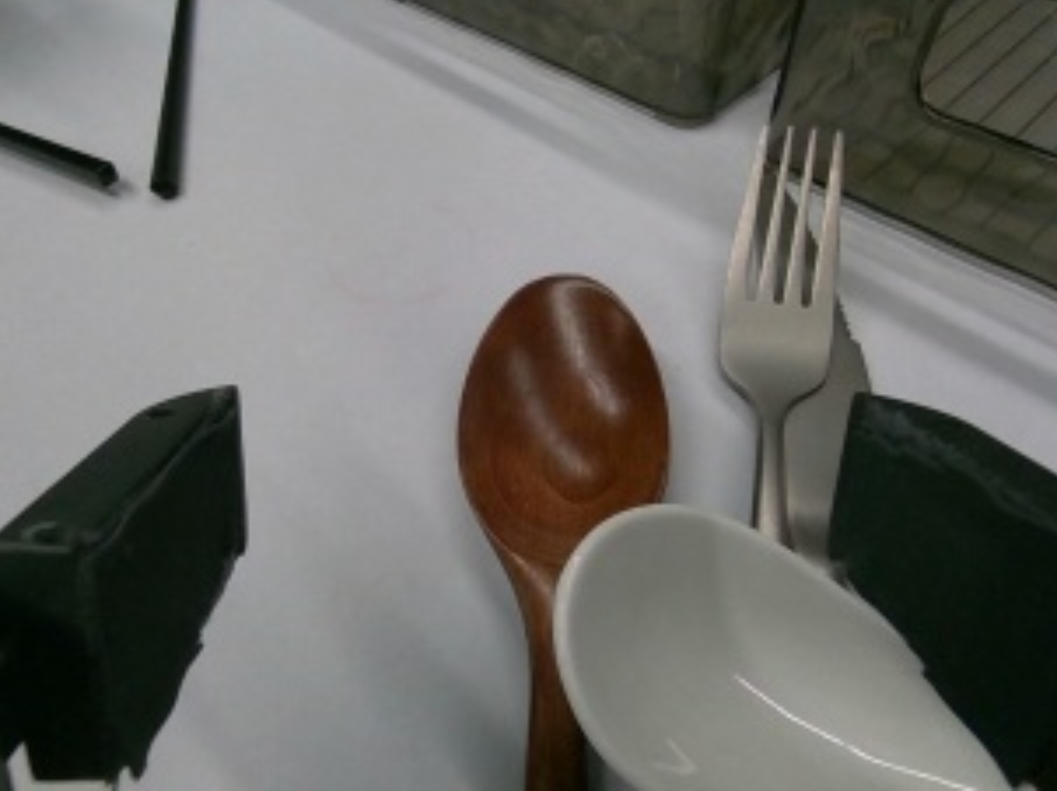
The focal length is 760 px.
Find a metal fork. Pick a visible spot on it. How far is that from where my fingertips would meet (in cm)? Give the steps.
Where the fingertips would meet: at (520, 430), depth: about 11.2 cm
Metal fork: at (778, 299), depth: about 17.5 cm
Ahead = object depth - fingertip depth = 17.5 - 11.2 = 6.3 cm
Right of the fingertips: about 6.5 cm
Down from the fingertips: about -2.6 cm
Distance = sqrt(ahead^2 + right^2 + down^2) = sqrt(6.3^2 + 6.5^2 + (-2.6)^2) = 9.4 cm
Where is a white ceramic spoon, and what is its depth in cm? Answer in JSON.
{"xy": [743, 677], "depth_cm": 11.1}
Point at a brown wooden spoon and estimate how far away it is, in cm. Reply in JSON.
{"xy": [561, 414], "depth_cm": 14.6}
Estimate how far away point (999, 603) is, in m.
0.070
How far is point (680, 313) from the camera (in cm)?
17.8
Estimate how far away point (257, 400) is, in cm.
17.2
